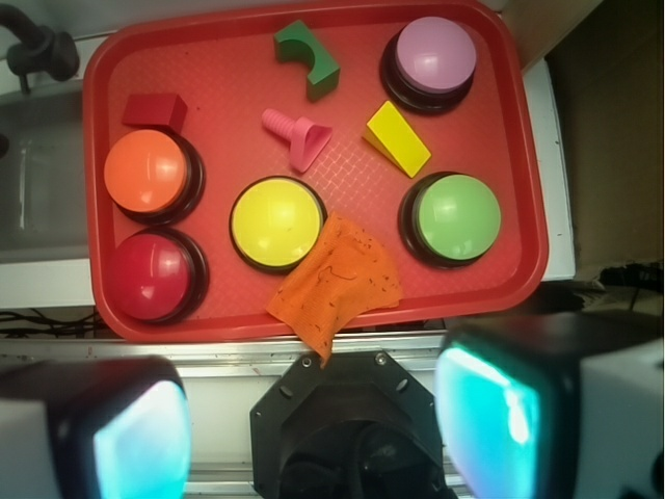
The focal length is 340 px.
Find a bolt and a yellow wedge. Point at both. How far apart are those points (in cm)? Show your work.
Bolt: pixel (298, 137), depth ≈ 27.2 cm
Yellow wedge: pixel (397, 139), depth ≈ 29.9 cm
Offset across the image ≈ 8.6 cm
Depth offset = 29.9 − 27.2 = 2.7 cm
Total distance = √(offset across the image² + depth offset²) = √(8.6² + 2.7²) = 9.0 cm
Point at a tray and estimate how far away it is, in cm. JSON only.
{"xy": [100, 186], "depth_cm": 30.1}
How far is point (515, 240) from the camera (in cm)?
31.3
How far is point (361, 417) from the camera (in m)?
0.207
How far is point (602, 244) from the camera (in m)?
0.290
